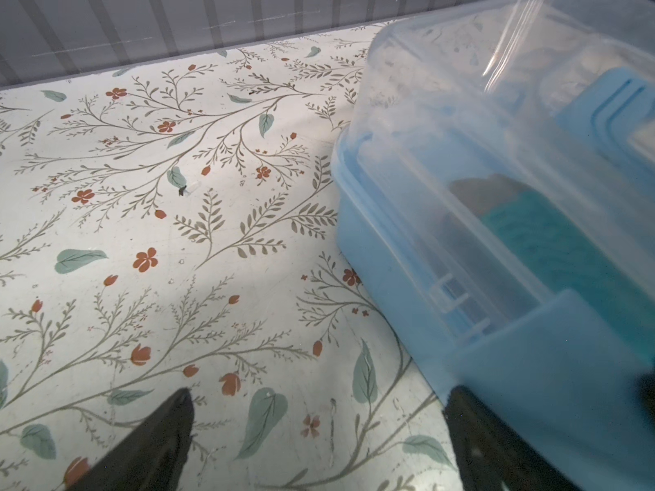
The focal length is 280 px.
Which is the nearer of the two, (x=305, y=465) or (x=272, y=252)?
(x=305, y=465)

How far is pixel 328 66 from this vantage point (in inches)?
12.52

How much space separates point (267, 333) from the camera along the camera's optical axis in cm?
16.9

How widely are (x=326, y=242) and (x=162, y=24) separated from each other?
32.8 cm

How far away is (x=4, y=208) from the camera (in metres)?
0.199

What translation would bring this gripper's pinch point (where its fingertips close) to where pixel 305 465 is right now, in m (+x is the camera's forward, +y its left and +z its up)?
(0.045, 0.008, -0.053)

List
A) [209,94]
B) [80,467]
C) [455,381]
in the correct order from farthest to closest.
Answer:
[209,94] → [80,467] → [455,381]

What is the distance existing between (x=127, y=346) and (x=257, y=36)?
381mm

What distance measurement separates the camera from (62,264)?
7.14 inches

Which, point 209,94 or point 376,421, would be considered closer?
point 376,421

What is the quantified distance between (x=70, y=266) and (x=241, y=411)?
14.8 centimetres

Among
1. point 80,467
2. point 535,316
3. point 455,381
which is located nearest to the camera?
point 535,316

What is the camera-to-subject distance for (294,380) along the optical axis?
0.157 metres

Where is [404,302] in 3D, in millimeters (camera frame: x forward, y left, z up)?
(143, -39, -27)

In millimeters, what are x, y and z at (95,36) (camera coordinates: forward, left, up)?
(301, 260, 218)

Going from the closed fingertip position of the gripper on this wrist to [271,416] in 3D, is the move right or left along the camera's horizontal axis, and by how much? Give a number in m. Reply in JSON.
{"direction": "left", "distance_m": 0.027}

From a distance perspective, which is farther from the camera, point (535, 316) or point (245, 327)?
point (245, 327)

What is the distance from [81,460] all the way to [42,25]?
0.385m

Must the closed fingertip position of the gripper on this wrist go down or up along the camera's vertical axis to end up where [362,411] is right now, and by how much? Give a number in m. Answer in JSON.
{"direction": "down", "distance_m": 0.034}

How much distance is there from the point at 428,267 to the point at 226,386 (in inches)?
4.91

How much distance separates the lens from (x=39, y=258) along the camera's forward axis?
0.598 ft

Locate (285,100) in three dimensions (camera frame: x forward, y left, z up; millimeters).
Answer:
(283, 43, 140)

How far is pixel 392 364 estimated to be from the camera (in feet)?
0.541

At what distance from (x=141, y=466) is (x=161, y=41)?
41.5 centimetres

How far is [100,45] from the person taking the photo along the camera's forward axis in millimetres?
308

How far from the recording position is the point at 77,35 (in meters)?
0.295

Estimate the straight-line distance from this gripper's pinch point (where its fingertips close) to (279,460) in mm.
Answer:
71
